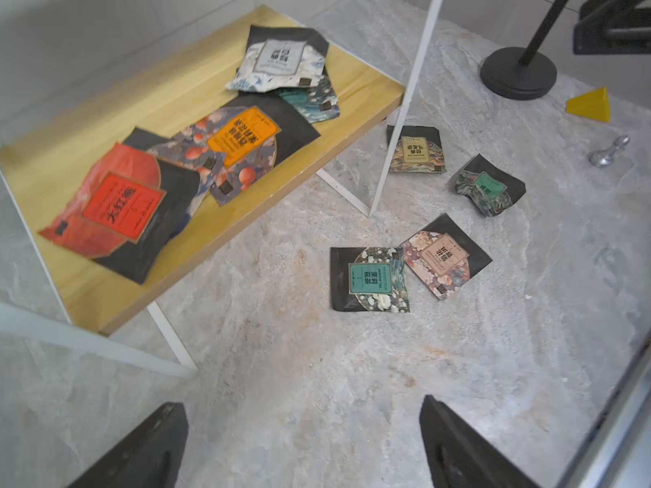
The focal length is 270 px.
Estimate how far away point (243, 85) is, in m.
0.219
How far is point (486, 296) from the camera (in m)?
0.312
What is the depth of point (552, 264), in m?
0.323
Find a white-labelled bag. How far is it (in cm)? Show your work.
Pixel: (280, 57)
Edge pixels: (244, 58), (324, 62)
Apparent size = sqrt((324 - 244)^2 + (62 - 58)^2) = 80 px
Physical size: about 6.7 cm
Depth = focal length * physical size / apparent size = 270 * 6.7 / 80 = 22.6 cm
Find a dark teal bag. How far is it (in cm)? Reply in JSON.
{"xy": [314, 99], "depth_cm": 21.2}
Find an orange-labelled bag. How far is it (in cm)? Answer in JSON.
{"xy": [241, 134], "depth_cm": 19.9}
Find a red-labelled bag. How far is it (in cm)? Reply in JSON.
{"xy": [122, 207], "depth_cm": 17.5}
